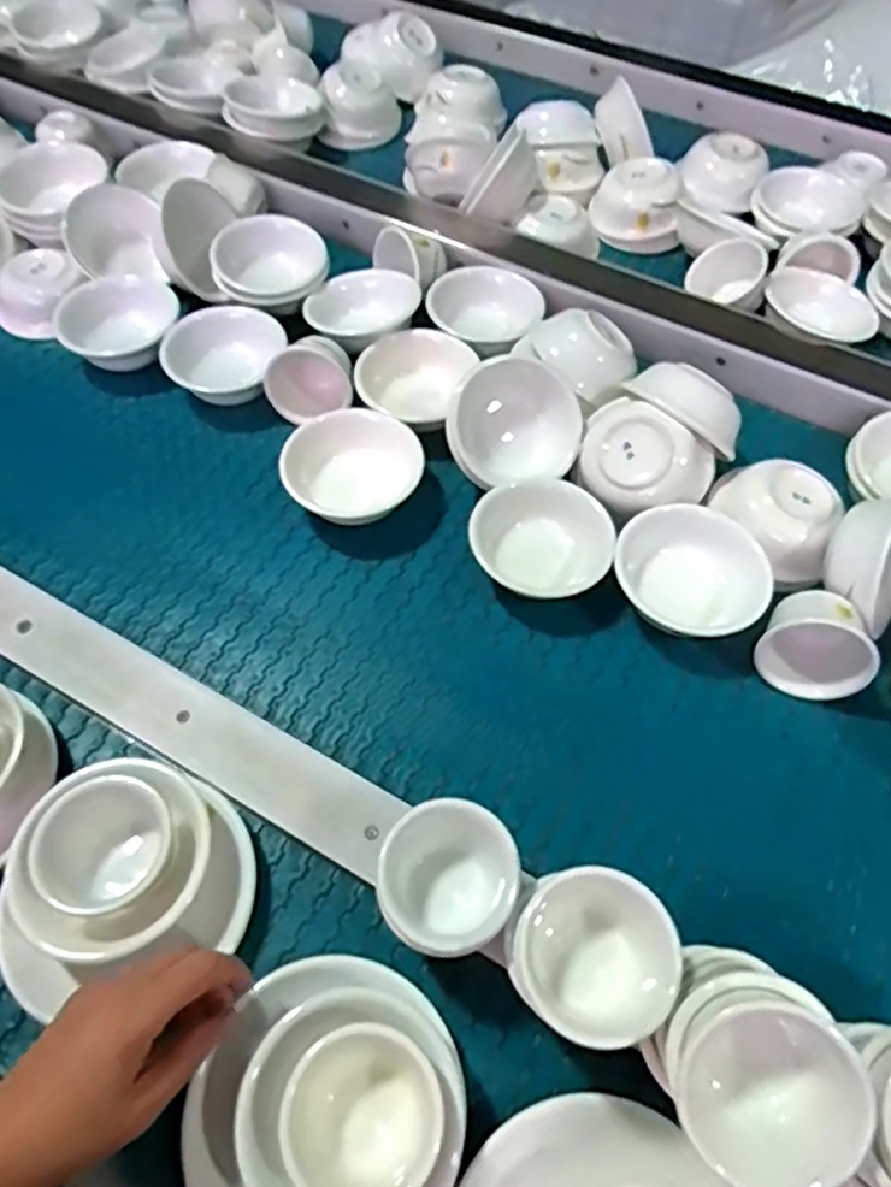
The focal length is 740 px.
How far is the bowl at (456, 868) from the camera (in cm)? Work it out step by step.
Edges: (446, 797), (446, 959)
Physical size ≈ 9.3 cm
Apparent size = 959 − 797 = 162 px
Depth = focal length × physical size / apparent size = 740 × 9.3 / 162 = 42.5 cm
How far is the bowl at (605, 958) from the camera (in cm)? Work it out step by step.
Edges: (597, 865), (597, 1051)
Physical size ≈ 9.5 cm
Apparent size = 1051 − 865 = 186 px
Depth = focal length × physical size / apparent size = 740 × 9.5 / 186 = 37.8 cm
